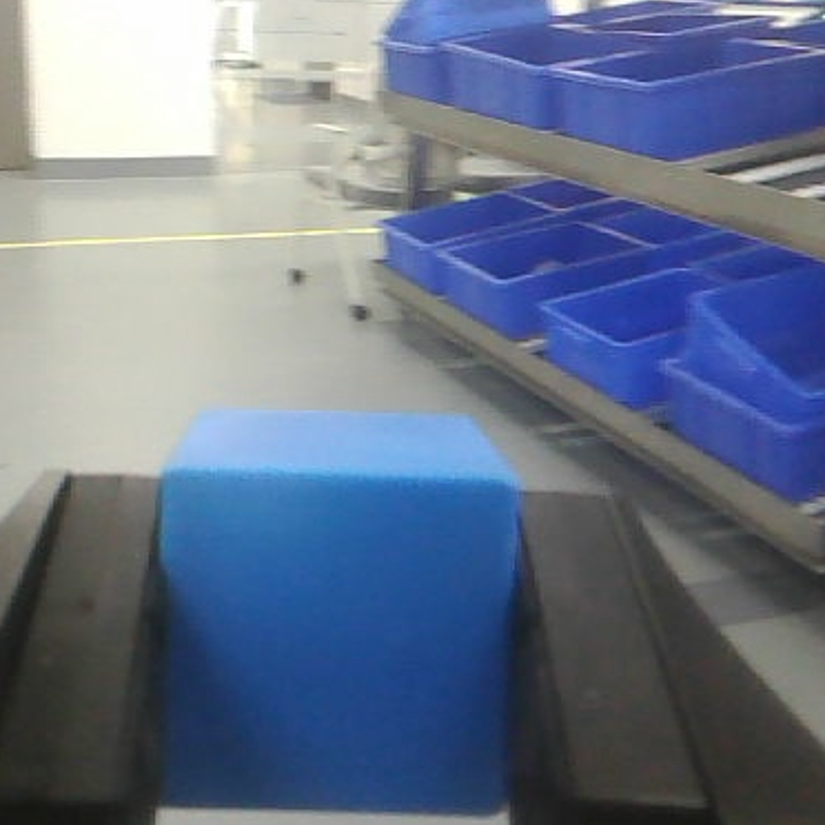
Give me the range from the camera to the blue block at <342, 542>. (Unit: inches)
roughly 3.9 inches
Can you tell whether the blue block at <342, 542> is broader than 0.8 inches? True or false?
true
